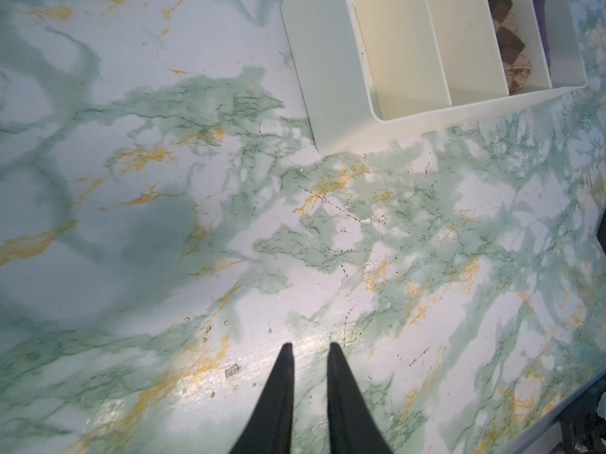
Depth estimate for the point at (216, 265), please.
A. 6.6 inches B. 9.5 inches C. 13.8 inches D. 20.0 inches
A
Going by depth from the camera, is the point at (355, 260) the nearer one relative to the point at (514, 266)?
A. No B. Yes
B
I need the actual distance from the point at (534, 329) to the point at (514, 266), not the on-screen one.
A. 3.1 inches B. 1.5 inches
A
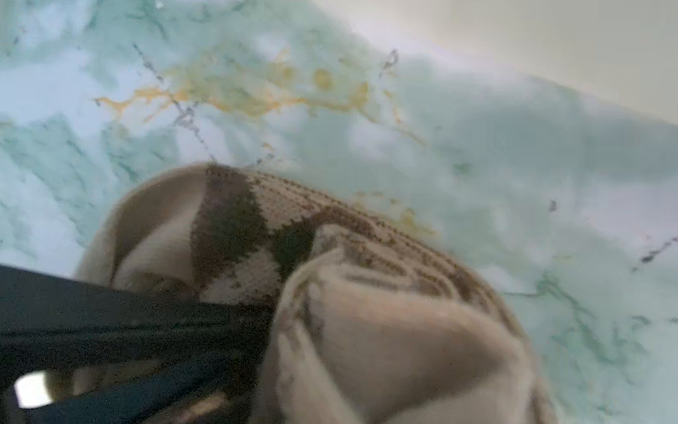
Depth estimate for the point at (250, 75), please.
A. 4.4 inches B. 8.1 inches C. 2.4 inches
A
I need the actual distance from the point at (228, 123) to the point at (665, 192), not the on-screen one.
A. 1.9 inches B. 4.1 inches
B
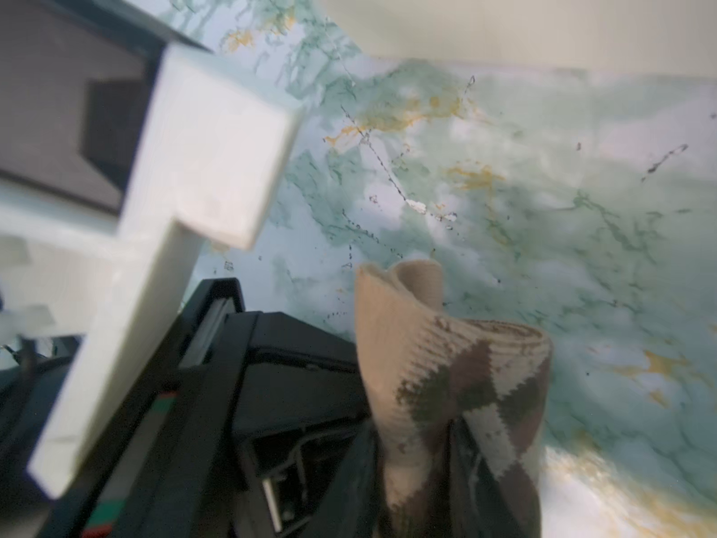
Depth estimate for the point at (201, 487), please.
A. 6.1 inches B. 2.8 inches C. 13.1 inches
B
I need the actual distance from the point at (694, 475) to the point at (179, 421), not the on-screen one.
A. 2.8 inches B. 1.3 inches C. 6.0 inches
C
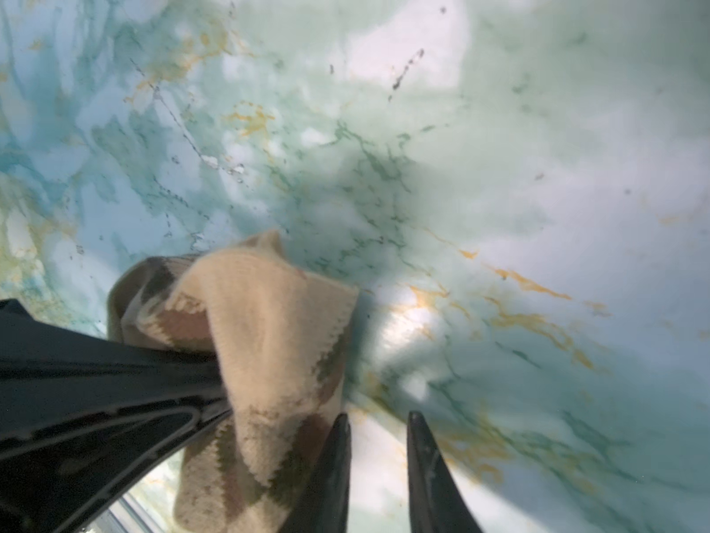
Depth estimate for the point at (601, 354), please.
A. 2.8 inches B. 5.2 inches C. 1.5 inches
A
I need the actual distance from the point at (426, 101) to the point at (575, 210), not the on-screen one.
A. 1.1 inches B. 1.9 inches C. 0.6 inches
B
